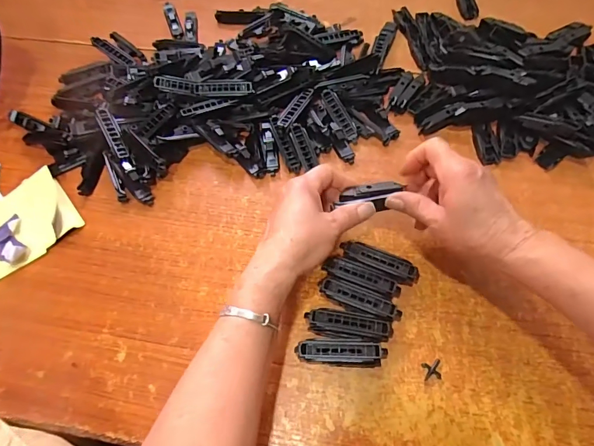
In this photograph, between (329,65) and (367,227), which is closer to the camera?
(367,227)

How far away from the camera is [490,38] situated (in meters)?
0.529

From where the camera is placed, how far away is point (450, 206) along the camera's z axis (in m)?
0.343

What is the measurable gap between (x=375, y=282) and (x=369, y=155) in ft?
0.572

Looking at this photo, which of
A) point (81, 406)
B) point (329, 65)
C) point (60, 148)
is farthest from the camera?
point (329, 65)

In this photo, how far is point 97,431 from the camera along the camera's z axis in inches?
14.09

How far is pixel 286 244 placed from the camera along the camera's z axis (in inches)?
12.99

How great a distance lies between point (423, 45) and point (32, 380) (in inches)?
24.14

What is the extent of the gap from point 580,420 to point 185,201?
445 mm

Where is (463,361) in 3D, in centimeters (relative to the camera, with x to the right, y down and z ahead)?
(15.5, 12.9, 37.3)

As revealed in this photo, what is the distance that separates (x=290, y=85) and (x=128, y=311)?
33.6cm

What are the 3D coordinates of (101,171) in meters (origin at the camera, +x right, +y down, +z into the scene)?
(-0.240, -0.063, 0.489)

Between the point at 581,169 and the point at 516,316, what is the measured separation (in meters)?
0.207

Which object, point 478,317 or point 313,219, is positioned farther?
point 478,317

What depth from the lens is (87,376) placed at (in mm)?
383

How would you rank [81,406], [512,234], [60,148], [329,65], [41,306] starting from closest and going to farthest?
[512,234] < [81,406] < [41,306] < [60,148] < [329,65]

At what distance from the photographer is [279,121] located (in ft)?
1.608

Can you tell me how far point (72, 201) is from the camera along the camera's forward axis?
0.473 m

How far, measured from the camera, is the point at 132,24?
0.642m

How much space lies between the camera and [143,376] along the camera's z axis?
381 mm

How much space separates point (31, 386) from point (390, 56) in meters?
0.584

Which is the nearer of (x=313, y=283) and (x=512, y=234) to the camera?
(x=512, y=234)

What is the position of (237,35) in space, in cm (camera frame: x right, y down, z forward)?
(-8.9, -27.9, 59.4)
